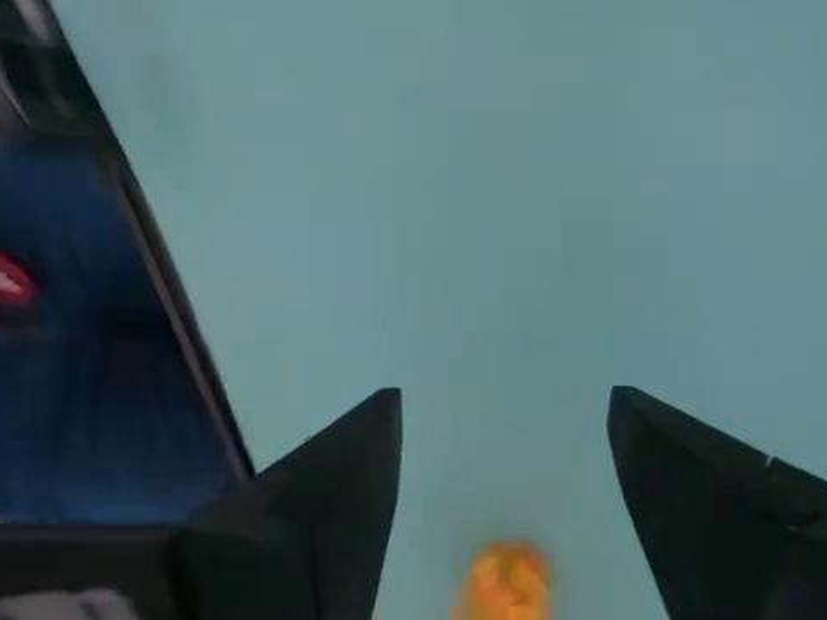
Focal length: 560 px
distance from fingertips to the bottle?
169 millimetres.
